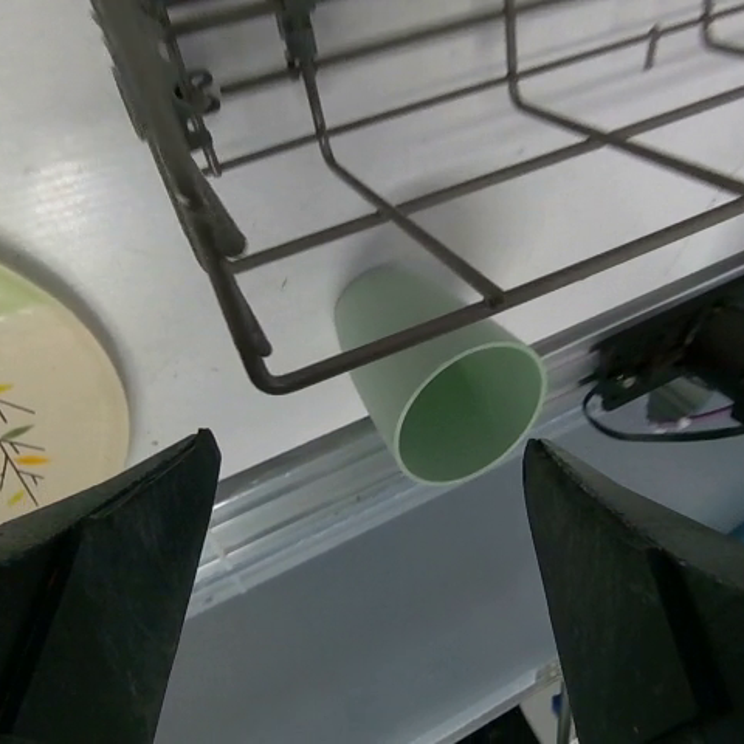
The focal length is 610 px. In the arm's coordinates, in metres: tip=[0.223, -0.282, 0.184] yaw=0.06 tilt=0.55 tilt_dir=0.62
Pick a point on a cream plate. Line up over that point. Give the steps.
Cream plate: at (11, 391)
Going straight down, the gripper lands at: (210, 223)
Error right in the image ≈ -0.101 m
Error up in the image ≈ -0.061 m
Image right, in the arm's axes = (cos(yaw), sin(yaw)) = (cos(0.06), sin(0.06)) = (0.998, 0.060)
Image up, in the arm's axes = (-sin(yaw), cos(yaw)) = (-0.060, 0.998)
Move = error right × image right + error up × image up = -0.101 × (0.998, 0.060) + (-0.061) × (-0.060, 0.998) = (-0.097, -0.067) m
Goal = tip + move = (0.223, -0.282) + (-0.097, -0.067) = (0.126, -0.349) m
Length of the move = √((-0.097)² + (-0.067)²) = 0.118 m
Already lined up (within 0.02 m)? 0.118 ≥ 0.02, so no
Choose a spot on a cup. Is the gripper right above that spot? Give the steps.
Cup: at (451, 402)
Going straight down, the gripper lands at: (210, 223)
Error right in the image ≈ 0.095 m
Error up in the image ≈ -0.090 m
Image right, in the arm's axes = (cos(yaw), sin(yaw)) = (cos(0.06), sin(0.06)) = (0.998, 0.060)
Image up, in the arm's axes = (-sin(yaw), cos(yaw)) = (-0.060, 0.998)
Move = error right × image right + error up × image up = 0.095 × (0.998, 0.060) + (-0.090) × (-0.060, 0.998) = (0.100, -0.084) m
Goal = tip + move = (0.223, -0.282) + (0.100, -0.084) = (0.323, -0.366) m
Length of the move = √(0.100² + (-0.084)²) = 0.131 m
Lined up (within 0.02 m)? 0.131 ≥ 0.02, so no
